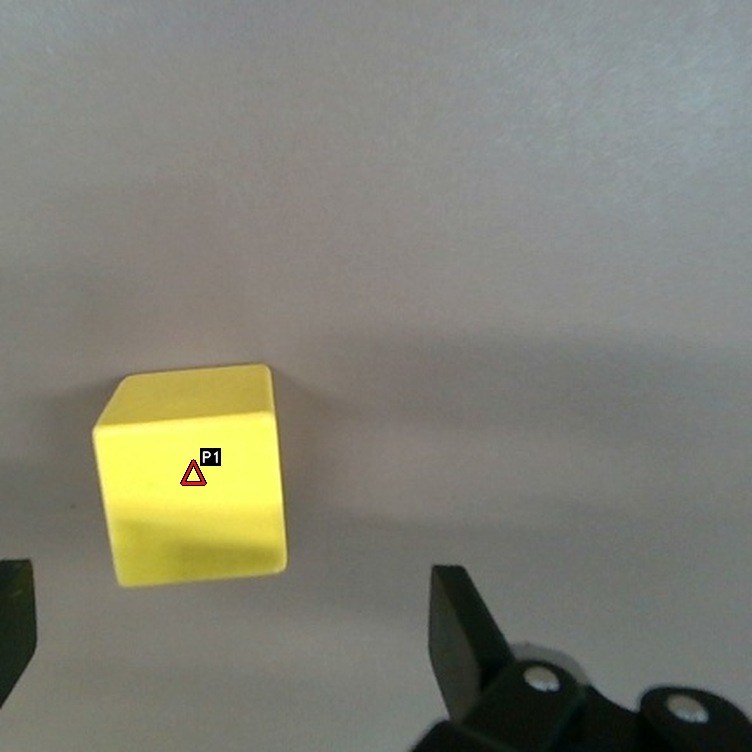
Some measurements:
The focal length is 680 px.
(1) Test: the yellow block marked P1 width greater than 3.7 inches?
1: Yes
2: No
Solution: 2
